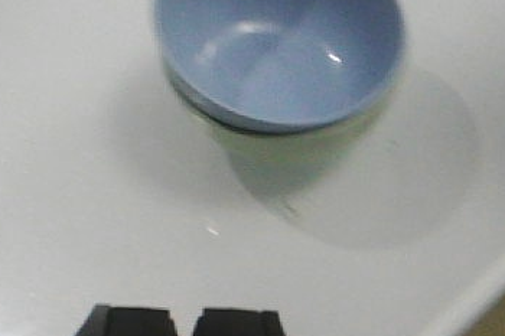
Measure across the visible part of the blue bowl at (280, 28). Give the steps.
Actual size ≈ 13.0 cm
Edges: (156, 28), (403, 28)
Size in pixels = 403 - 156 = 247 px
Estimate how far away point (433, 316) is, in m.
0.353
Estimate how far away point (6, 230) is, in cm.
41.7
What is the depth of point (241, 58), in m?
0.427
